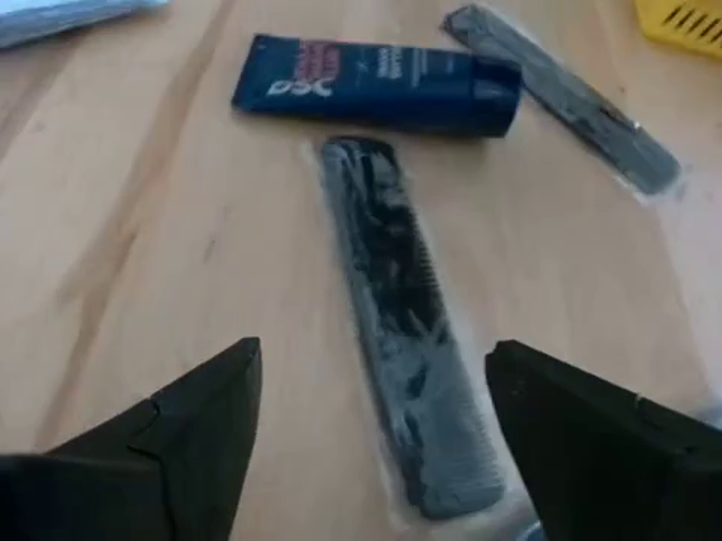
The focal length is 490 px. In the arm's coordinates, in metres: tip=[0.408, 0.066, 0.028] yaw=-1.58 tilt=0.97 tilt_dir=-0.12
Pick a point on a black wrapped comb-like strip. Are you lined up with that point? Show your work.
Black wrapped comb-like strip: at (397, 359)
Going straight down, the gripper lands at: (347, 404)
Gap right in the picture: about 0.015 m
Gap up in the picture: about 0.013 m
Picture right, in the arm's axes = (cos(yaw), sin(yaw)) = (cos(-1.58), sin(-1.58)) = (-0.009, -1.000)
Picture up, in the arm's axes = (-sin(yaw), cos(yaw)) = (1.000, -0.009)
Move = gap right * picture right + gap up * picture up = 0.015 * (-0.009, -1.000) + 0.013 * (1.000, -0.009) = (0.013, -0.015) m
New position = tip + move = (0.408, 0.066) + (0.013, -0.015) = (0.421, 0.051) m
Distance to move = sqrt(0.013^2 + (-0.015)^2) = 0.01985 m
Lined up (within 0.02 m)? 0.01985 < 0.02, so yes
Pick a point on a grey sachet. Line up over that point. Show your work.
Grey sachet: at (564, 98)
Going straight down, the gripper lands at: (347, 404)
Gap right in the picture: about 0.103 m
Gap up in the picture: about 0.146 m
Picture right, in the arm's axes = (cos(yaw), sin(yaw)) = (cos(-1.58), sin(-1.58)) = (-0.009, -1.000)
Picture up, in the arm's axes = (-sin(yaw), cos(yaw)) = (1.000, -0.009)
Move = gap right * picture right + gap up * picture up = 0.103 * (-0.009, -1.000) + 0.146 * (1.000, -0.009) = (0.145, -0.104) m
New position = tip + move = (0.408, 0.066) + (0.145, -0.104) = (0.553, -0.038) m
Distance to move = sqrt(0.145^2 + (-0.104)^2) = 0.178 m
Already lined up (within 0.02 m)? 0.178 >= 0.02, so no
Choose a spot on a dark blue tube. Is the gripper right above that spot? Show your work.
Dark blue tube: at (367, 84)
Going straight down, the gripper lands at: (347, 404)
Gap right in the picture: about 0.005 m
Gap up in the picture: about 0.108 m
Picture right, in the arm's axes = (cos(yaw), sin(yaw)) = (cos(-1.58), sin(-1.58)) = (-0.009, -1.000)
Picture up, in the arm's axes = (-sin(yaw), cos(yaw)) = (1.000, -0.009)
Move = gap right * picture right + gap up * picture up = 0.005 * (-0.009, -1.000) + 0.108 * (1.000, -0.009) = (0.108, -0.006) m
New position = tip + move = (0.408, 0.066) + (0.108, -0.006) = (0.516, 0.060) m
Distance to move = sqrt(0.108^2 + (-0.006)^2) = 0.108 m
Lined up (within 0.02 m)? 0.108 >= 0.02, so no
